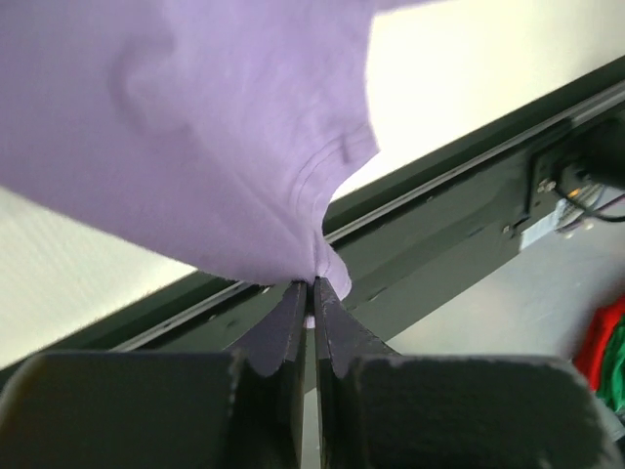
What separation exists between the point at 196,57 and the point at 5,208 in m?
0.111

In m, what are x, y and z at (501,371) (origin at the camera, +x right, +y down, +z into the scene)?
(0.016, 0.011, 0.033)

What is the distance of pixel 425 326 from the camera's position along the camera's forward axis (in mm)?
393

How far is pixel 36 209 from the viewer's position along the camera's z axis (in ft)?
0.581

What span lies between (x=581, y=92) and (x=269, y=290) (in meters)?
0.341

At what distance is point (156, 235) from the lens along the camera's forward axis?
21.1 centimetres

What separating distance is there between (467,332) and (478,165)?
211mm

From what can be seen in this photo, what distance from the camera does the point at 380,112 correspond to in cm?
24.9

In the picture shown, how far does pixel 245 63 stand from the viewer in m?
0.194

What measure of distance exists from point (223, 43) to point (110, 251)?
0.121 meters

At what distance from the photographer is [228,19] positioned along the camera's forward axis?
17.9 centimetres

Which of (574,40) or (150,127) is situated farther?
(574,40)

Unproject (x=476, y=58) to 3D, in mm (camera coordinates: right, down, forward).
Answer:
(113, -128, 267)

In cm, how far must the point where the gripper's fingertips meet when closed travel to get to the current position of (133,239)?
11.3

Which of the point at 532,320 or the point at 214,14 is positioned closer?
the point at 214,14

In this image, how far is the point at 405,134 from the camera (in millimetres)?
269

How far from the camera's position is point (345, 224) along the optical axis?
281 mm

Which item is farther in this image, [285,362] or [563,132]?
[563,132]

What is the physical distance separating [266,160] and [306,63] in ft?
0.191

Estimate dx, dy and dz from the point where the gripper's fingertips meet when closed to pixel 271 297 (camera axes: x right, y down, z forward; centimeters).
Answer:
(-2.9, 2.3, 12.3)

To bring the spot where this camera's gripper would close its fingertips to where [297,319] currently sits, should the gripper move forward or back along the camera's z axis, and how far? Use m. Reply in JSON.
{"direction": "back", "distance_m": 0.051}

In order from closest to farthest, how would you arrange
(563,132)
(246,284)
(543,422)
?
(543,422), (246,284), (563,132)

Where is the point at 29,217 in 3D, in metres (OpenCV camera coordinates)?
(-0.133, -0.011, 0.177)

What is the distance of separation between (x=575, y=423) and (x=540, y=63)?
0.354 metres

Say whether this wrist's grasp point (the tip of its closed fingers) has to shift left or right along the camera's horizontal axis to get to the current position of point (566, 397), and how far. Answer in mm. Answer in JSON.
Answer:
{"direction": "right", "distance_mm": 23}

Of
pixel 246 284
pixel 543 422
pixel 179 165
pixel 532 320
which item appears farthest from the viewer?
pixel 532 320

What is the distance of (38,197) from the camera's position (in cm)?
17.5
